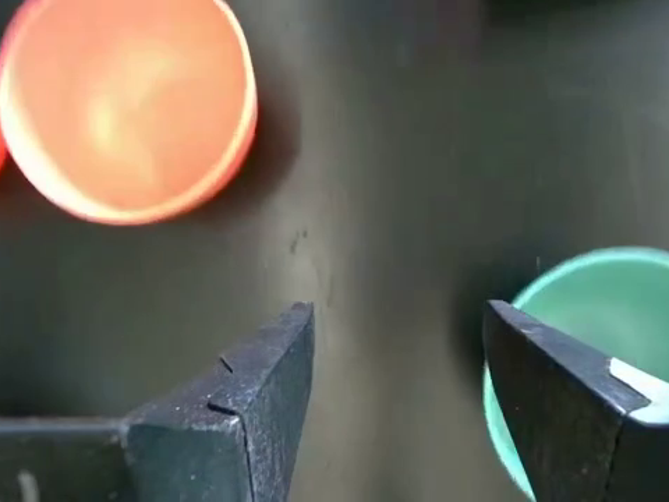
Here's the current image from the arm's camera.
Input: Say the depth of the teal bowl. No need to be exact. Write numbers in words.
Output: Twenty-seven centimetres.
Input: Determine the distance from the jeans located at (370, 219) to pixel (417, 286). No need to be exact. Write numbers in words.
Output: Not in this picture.
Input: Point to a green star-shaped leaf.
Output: No green star-shaped leaf in this image.
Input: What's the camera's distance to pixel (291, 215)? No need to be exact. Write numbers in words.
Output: Thirty-three centimetres.
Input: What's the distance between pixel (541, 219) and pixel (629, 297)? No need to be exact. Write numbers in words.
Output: Seven centimetres.
